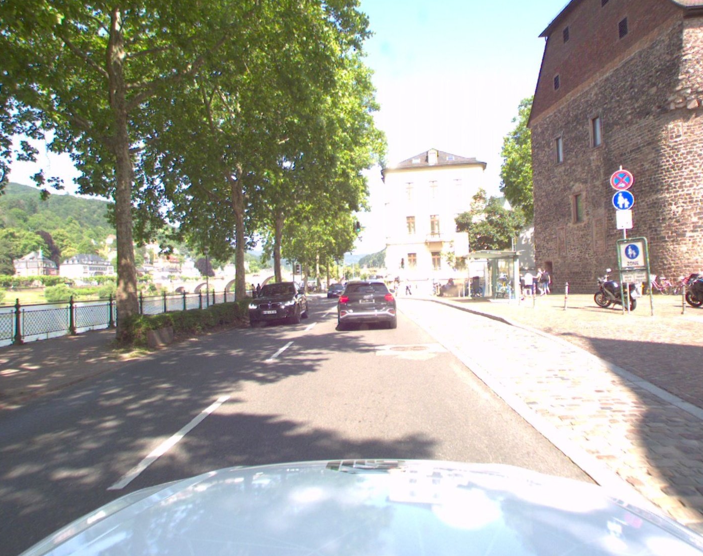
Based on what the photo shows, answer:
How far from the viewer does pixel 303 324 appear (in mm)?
18111

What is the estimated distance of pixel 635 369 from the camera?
697 centimetres

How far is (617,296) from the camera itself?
15825 millimetres

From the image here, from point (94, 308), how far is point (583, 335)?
16.3 m

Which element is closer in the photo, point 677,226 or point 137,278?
point 137,278

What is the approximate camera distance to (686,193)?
24.8 meters

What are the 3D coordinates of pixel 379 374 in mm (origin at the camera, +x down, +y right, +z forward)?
(1496, 435, 7615)

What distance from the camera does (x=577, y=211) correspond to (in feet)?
113

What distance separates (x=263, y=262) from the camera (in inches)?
2524

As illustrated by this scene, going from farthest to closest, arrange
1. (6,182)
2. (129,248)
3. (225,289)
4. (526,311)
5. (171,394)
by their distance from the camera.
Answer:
1. (225,289)
2. (6,182)
3. (526,311)
4. (129,248)
5. (171,394)

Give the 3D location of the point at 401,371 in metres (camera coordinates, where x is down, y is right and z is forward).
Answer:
(1.48, 0.80, 7.82)

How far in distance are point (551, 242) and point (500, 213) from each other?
38.0 ft

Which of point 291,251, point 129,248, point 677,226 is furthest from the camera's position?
point 291,251

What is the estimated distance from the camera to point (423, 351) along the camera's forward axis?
9690 mm

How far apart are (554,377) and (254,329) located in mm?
12625

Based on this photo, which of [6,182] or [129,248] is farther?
[6,182]

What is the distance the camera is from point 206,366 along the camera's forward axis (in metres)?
9.46

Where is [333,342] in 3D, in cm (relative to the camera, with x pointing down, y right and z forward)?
(155, -44, 1188)

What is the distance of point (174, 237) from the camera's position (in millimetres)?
28710

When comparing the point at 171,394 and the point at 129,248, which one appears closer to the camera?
the point at 171,394

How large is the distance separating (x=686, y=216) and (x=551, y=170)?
562 inches

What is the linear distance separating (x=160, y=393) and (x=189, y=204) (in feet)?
85.8

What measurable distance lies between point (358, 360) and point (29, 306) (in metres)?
10.9
